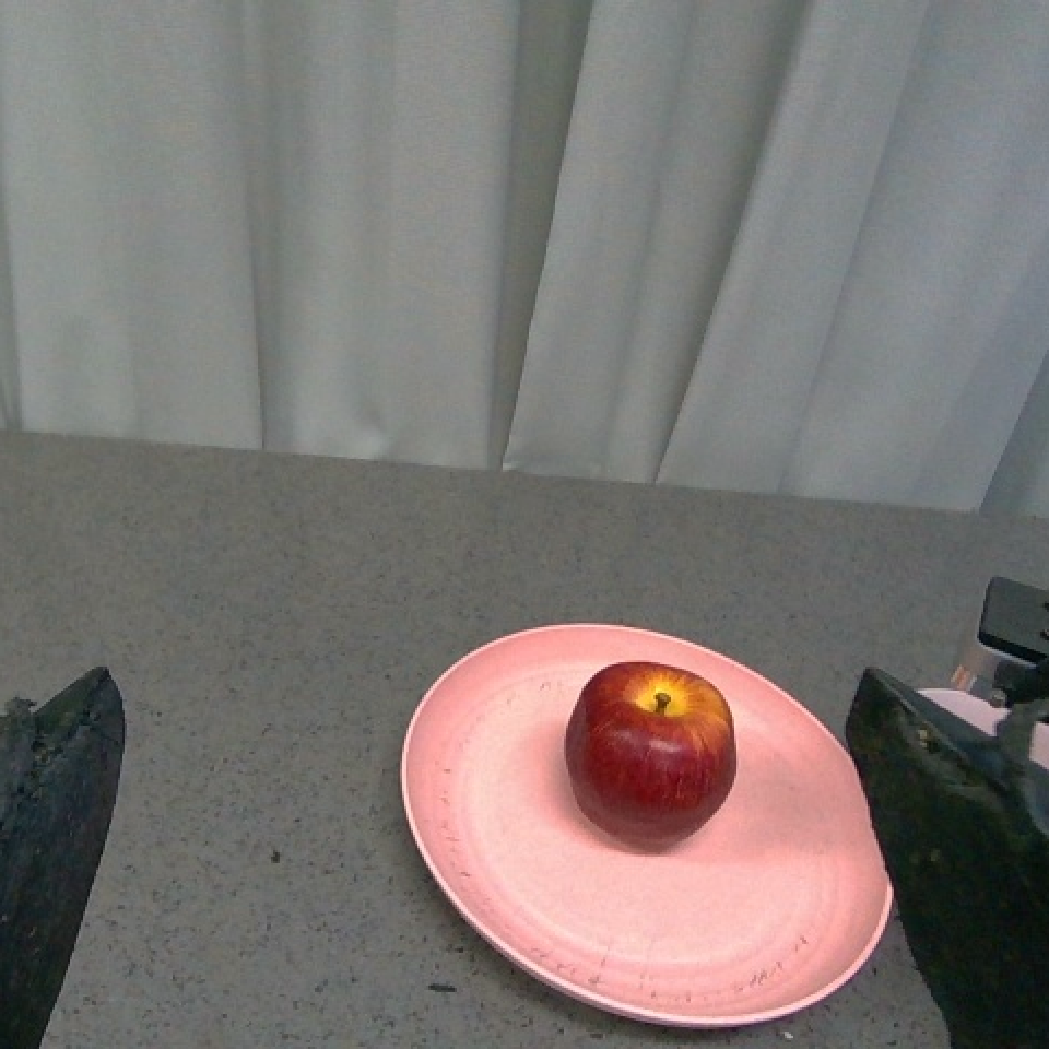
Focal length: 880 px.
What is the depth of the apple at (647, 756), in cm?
38.2
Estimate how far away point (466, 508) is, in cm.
67.1
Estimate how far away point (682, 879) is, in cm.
39.8
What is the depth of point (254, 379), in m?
0.70
